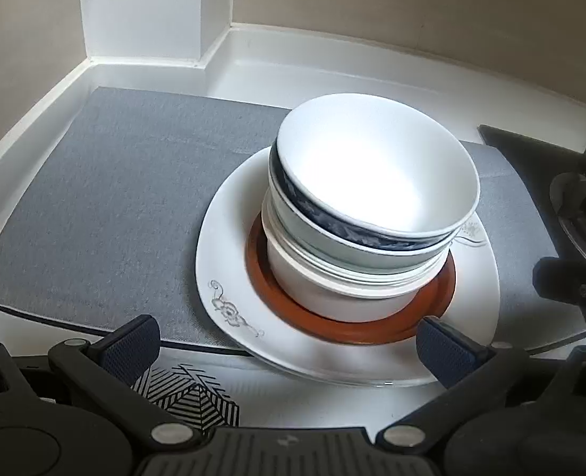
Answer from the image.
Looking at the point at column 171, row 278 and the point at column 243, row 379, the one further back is the point at column 171, row 278.
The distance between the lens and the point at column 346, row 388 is 230mm.
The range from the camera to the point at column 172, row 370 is 221mm.
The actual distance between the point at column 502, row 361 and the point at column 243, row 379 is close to 174mm.
